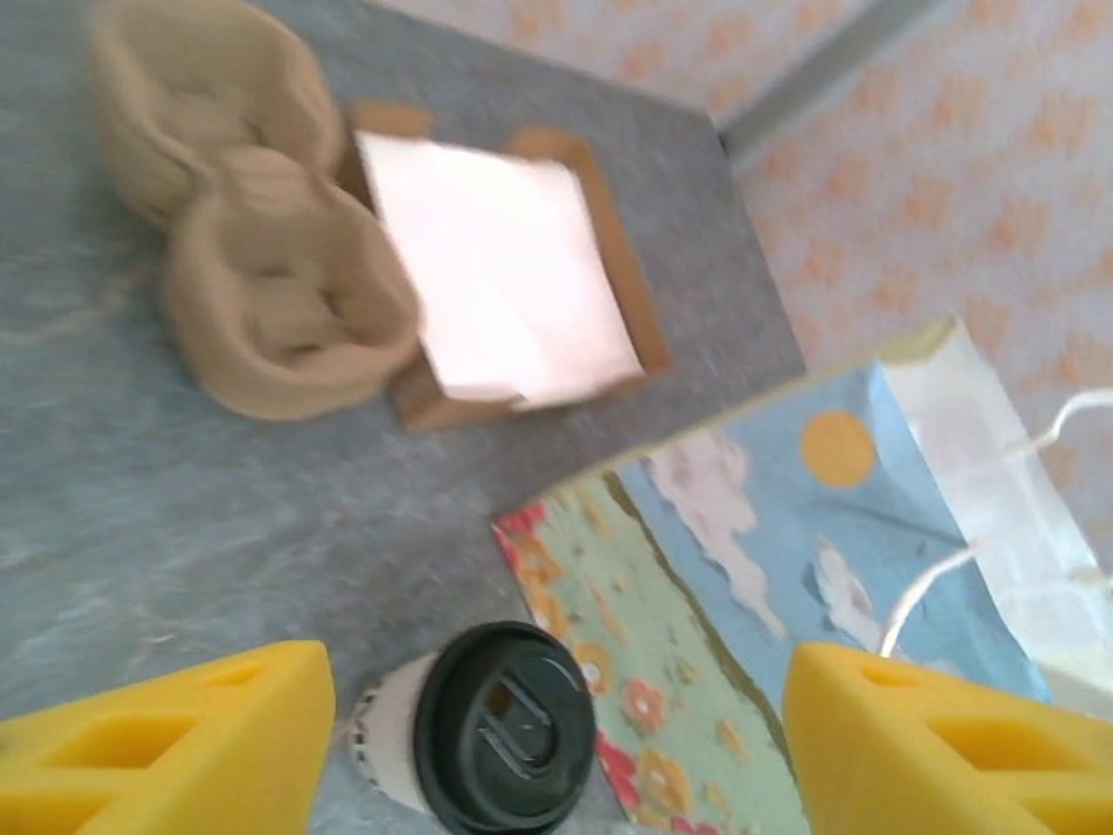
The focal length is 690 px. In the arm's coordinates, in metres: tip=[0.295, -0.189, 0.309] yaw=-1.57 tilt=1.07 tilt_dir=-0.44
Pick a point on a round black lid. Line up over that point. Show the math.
Round black lid: at (505, 721)
Going straight down, the gripper lands at: (159, 733)
Error right in the image ~ 0.105 m
Error up in the image ~ 0.004 m
Image right, in the arm's axes = (cos(yaw), sin(yaw)) = (cos(-1.57), sin(-1.57)) = (0.001, -1.000)
Image up, in the arm's axes = (-sin(yaw), cos(yaw)) = (1.000, 0.001)
Move = error right * image right + error up * image up = 0.105 * (0.001, -1.000) + 0.004 * (1.000, 0.001) = (0.004, -0.105) m
Goal = tip + move = (0.295, -0.189) + (0.004, -0.105) = (0.299, -0.294) m
Distance to move = sqrt(0.004**2 + (-0.105)**2) = 0.105 m
Lined up to begin with (within 0.02 m)? 0.105 >= 0.02, so no
